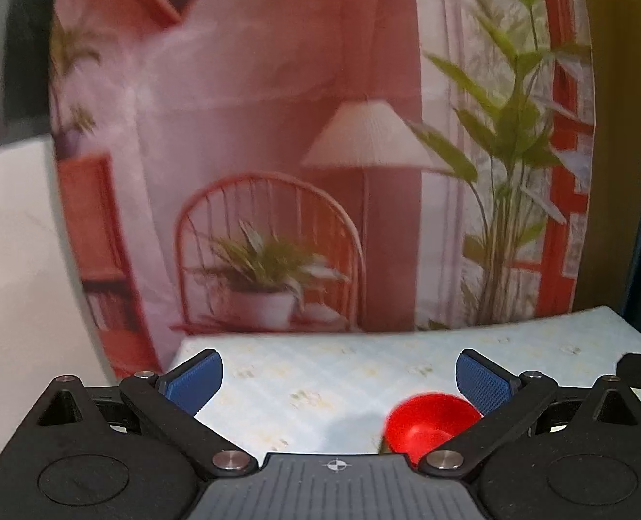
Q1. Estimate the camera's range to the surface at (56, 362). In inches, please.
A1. 33.8

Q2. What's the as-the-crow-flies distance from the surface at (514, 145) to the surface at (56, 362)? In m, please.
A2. 1.329

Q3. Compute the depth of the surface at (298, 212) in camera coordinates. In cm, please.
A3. 70.5

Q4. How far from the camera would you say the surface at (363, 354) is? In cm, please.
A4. 64.9

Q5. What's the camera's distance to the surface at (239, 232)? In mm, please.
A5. 733

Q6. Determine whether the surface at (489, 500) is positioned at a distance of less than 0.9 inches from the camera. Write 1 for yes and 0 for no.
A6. 0

